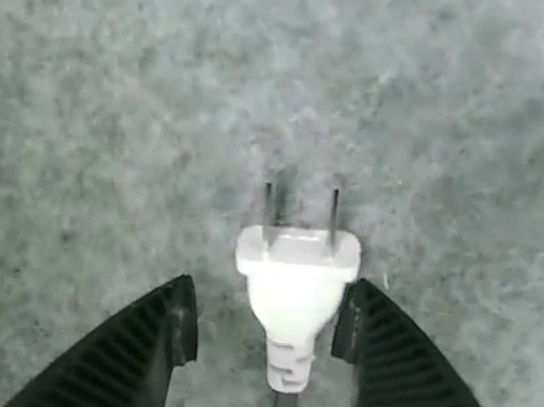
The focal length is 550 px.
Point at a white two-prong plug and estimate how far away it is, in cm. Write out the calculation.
Position in the image: (298, 268)
Endpoints: (237, 258), (338, 305)
Size in the image = √((338 − 237)² + (305 − 258)²) = 111 px
Physical size ≈ 2.3 cm
Distance from the camera = focal length × physical size / size in the image = 550 × 2.3 / 111 = 11.4 cm
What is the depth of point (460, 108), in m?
0.10
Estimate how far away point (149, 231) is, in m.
0.12
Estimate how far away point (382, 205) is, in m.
0.12
